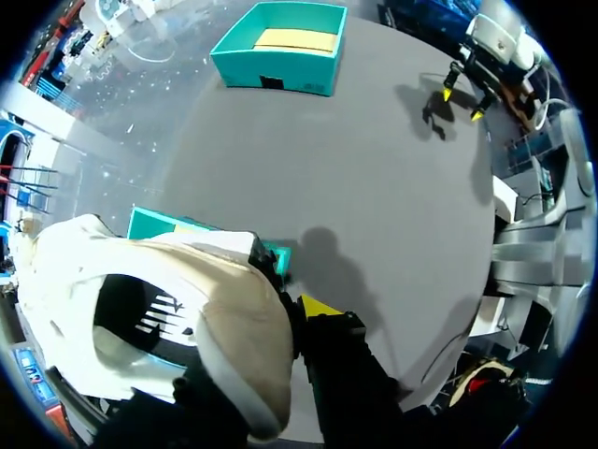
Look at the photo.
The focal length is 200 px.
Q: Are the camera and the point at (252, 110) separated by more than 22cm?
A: Yes.
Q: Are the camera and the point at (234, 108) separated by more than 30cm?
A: Yes.
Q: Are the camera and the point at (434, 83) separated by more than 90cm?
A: No.
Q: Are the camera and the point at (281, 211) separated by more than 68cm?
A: No.
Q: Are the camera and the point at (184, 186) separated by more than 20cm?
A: Yes.
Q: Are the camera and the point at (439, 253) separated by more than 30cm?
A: Yes.
